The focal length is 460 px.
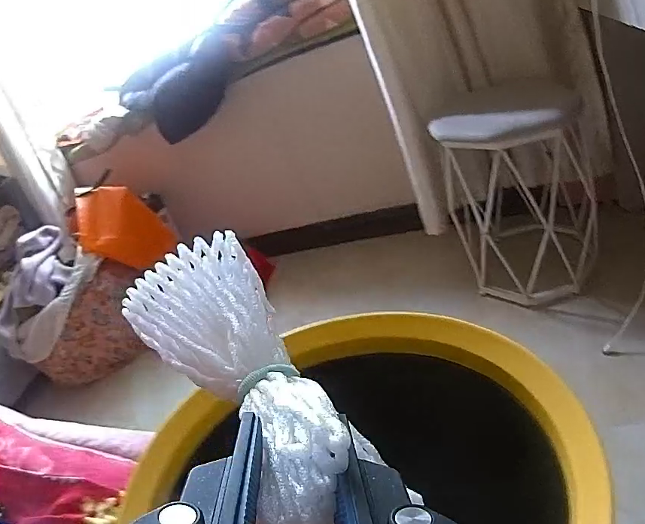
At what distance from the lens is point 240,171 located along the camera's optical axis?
1.522m

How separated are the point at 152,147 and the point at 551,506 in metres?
1.630

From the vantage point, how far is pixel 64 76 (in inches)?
71.94

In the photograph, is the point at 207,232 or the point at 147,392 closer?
the point at 147,392

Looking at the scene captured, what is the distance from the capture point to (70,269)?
1389mm

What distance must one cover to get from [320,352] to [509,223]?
1078 mm

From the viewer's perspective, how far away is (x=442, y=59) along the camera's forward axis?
101.8 cm

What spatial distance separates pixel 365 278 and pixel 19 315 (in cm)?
117.3

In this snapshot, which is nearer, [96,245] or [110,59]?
[96,245]

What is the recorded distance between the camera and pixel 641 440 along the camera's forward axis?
0.608 metres

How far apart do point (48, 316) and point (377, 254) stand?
3.544ft

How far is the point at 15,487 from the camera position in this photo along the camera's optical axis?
1.062 feet

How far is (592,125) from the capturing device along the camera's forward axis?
1.004 m

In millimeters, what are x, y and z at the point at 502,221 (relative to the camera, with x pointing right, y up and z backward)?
(511, 123, -1246)

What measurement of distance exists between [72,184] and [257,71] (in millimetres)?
998

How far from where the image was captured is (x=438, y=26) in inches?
38.73

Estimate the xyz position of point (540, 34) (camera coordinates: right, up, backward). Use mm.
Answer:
(523, 557, -922)

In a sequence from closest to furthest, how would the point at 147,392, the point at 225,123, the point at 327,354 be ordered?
the point at 327,354
the point at 147,392
the point at 225,123

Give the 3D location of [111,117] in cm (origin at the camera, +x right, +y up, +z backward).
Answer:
(-77.7, 56.2, -155.4)

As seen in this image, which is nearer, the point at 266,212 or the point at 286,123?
the point at 286,123

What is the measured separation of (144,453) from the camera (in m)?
0.257

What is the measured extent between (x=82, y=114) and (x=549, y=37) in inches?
70.76

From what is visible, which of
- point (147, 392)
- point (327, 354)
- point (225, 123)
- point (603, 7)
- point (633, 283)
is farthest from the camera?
point (225, 123)
